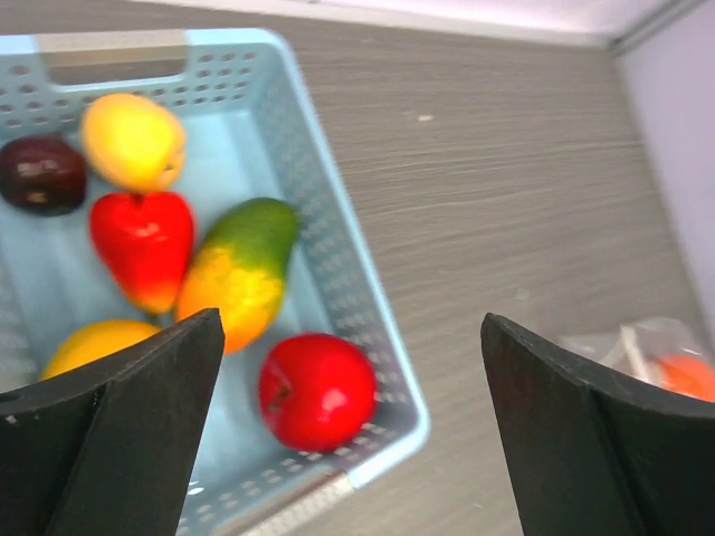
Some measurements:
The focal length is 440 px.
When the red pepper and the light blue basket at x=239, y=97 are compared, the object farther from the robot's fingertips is the light blue basket.
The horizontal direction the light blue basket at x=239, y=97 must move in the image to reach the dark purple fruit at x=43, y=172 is left.
